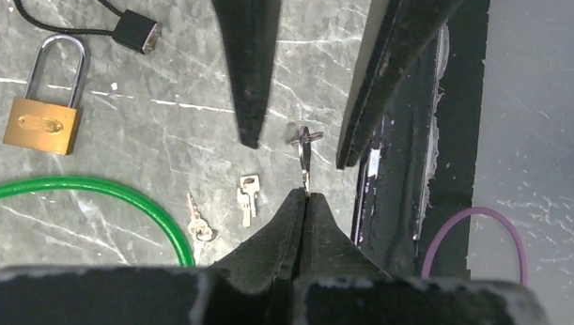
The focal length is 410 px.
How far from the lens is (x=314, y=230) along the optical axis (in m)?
0.103

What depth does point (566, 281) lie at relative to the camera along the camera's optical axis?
0.425 metres

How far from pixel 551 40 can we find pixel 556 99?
0.222 ft

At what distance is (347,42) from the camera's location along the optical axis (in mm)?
427

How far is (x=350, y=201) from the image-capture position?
0.423m

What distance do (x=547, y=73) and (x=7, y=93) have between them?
566 mm

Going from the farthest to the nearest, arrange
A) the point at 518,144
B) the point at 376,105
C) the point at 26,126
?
the point at 518,144, the point at 26,126, the point at 376,105

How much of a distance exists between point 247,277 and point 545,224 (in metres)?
0.460

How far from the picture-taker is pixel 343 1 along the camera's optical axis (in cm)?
42.8

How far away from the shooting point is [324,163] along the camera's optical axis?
0.422 meters

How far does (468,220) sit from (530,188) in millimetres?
82

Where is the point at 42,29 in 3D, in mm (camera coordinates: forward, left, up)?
(417, 238, 131)

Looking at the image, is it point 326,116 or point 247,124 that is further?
point 326,116

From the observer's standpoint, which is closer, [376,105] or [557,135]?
[376,105]

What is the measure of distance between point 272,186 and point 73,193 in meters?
0.192

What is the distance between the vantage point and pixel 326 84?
425 millimetres

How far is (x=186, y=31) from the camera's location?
1.383ft

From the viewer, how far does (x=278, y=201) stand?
420 mm

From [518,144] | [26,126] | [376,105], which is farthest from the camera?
[518,144]

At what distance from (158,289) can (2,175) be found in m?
0.457

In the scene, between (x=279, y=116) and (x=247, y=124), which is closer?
(x=247, y=124)

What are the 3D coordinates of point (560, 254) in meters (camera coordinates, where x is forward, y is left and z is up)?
(0.425, -0.306, -0.103)

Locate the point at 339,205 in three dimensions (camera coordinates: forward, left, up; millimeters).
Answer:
(422, -56, -44)
